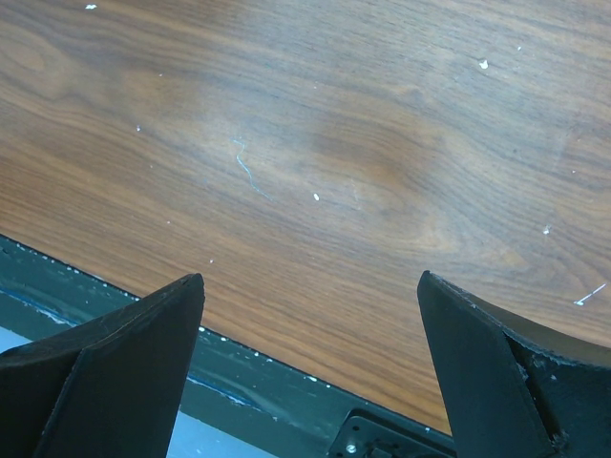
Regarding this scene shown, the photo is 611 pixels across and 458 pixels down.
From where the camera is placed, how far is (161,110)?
0.937ft

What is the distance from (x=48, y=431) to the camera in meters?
0.064

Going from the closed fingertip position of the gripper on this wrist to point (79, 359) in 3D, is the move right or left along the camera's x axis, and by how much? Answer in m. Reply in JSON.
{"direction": "left", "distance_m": 0.043}

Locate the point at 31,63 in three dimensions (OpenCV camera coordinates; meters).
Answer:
(-0.223, -0.136, 0.294)

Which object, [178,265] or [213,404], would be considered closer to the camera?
[178,265]

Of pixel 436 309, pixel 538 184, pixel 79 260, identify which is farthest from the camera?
pixel 79 260

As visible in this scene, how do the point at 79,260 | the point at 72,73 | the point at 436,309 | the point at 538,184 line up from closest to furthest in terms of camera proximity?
1. the point at 436,309
2. the point at 538,184
3. the point at 72,73
4. the point at 79,260

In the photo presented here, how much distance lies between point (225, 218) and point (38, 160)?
6.97 inches

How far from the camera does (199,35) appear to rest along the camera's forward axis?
261 mm

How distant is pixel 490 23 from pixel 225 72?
0.574 feet

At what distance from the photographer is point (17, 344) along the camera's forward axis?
1.333 feet

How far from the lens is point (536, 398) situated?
7.1cm

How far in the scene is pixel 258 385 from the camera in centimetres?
36.2

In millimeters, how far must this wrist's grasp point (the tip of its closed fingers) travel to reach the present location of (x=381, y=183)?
144

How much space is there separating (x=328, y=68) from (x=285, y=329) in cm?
21.7

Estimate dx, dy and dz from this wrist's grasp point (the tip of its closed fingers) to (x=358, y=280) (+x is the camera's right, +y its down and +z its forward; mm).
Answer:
(38, 18, 154)

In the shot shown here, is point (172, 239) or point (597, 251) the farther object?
point (172, 239)

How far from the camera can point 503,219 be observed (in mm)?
264

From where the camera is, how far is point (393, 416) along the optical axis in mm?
346

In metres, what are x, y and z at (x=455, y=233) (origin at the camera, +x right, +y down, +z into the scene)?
(0.104, -0.001, 0.274)

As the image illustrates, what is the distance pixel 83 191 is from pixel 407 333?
30.5cm

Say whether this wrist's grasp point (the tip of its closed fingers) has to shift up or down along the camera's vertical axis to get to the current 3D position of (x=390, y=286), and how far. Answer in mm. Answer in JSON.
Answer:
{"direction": "down", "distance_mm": 23}

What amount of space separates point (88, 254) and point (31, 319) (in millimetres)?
115

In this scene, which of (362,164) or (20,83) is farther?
(20,83)

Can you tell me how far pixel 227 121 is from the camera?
0.279 m

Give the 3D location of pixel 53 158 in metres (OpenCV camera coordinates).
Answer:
(-0.224, -0.066, 0.320)

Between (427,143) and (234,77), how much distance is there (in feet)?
0.471
